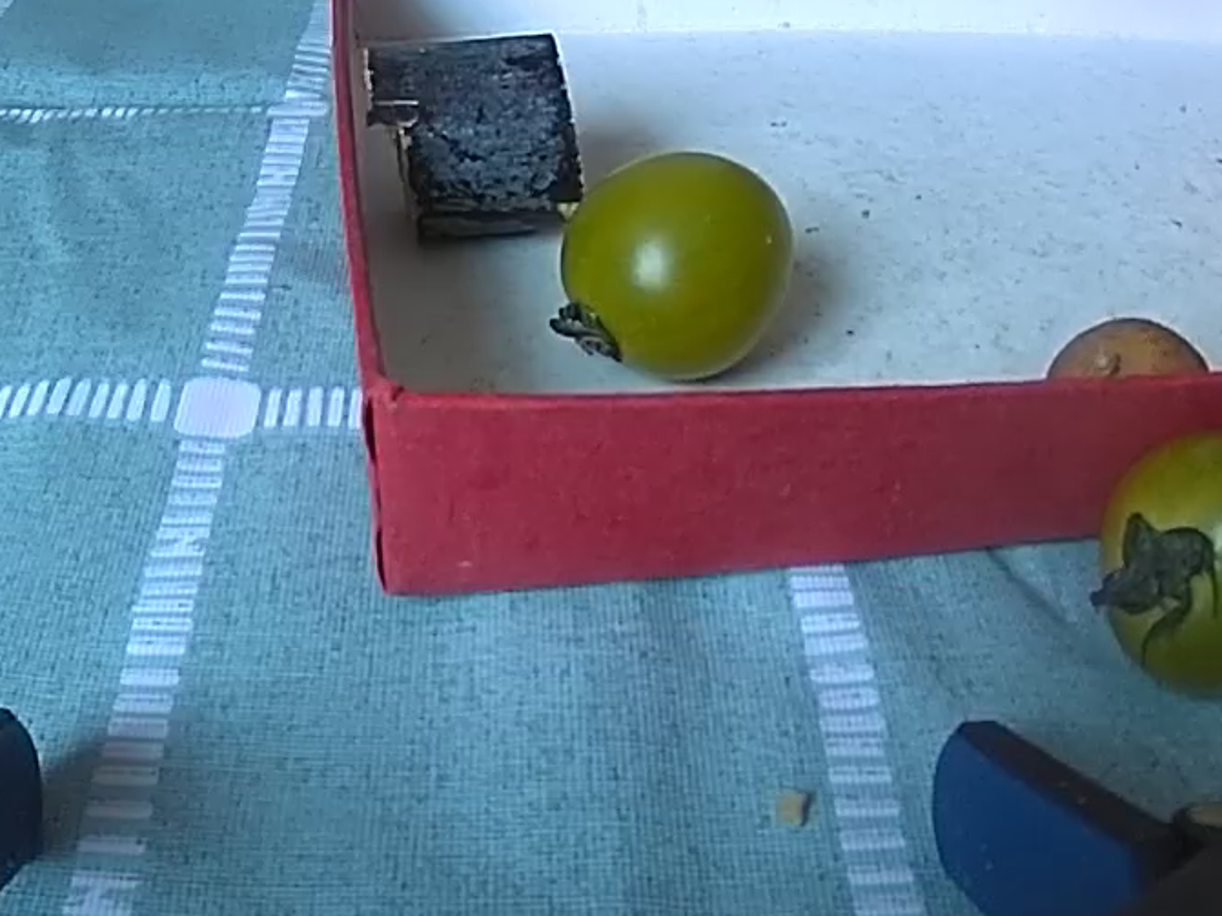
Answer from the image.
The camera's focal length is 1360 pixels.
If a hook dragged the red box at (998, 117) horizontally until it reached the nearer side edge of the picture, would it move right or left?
right
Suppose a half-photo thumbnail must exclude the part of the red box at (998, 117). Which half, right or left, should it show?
left
